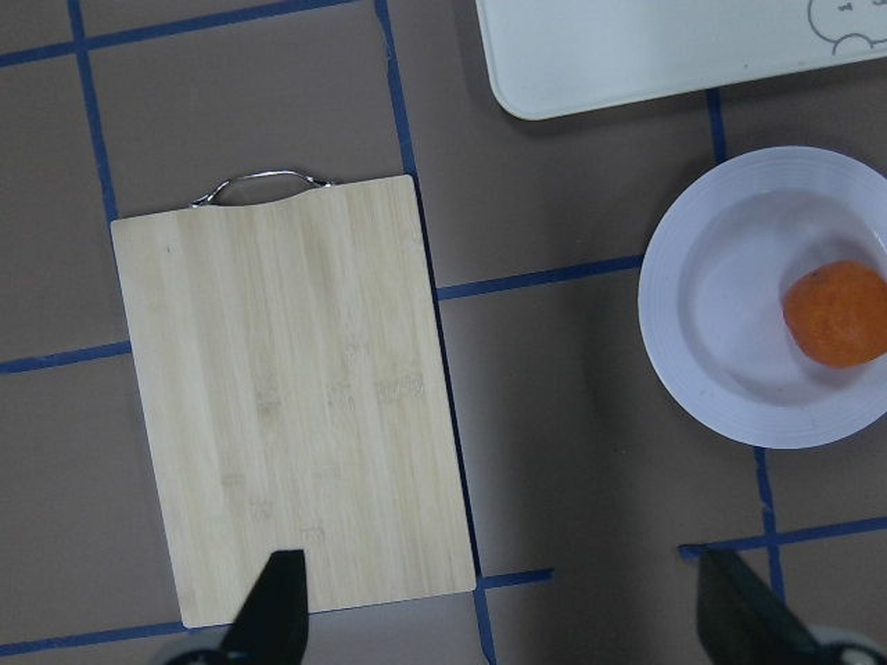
Robot: what's my move to the orange in my own frame, on all axes, in inches? Reply in plain English. About 10.1 inches right, 1.8 inches up and 11.6 inches forward.
How far is the plate at (774,214) displaced sideways from the gripper fingers, in inches? Reply in plain English. About 9.1 inches right.
In this picture, how far from the camera is the plate at (774,214), in inches? Reply in plain English. I'd say 19.2 inches.
in gripper frame, up/down to the plate at (774,214), in inches? Reply in plain English. Around 4.4 inches up, I think.
